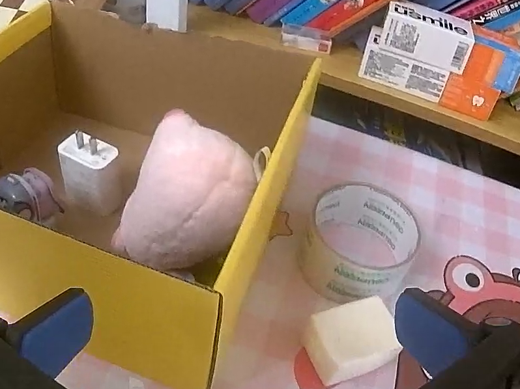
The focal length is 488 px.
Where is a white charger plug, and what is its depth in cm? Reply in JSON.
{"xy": [88, 171], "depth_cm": 32.9}
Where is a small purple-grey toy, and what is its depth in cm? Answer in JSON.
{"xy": [24, 194], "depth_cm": 28.9}
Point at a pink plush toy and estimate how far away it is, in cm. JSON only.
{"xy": [185, 200], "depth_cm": 26.6}
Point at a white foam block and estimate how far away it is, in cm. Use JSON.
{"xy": [349, 340], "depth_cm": 27.7}
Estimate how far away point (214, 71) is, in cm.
37.3
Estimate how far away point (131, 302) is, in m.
0.21
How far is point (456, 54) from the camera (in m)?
0.43
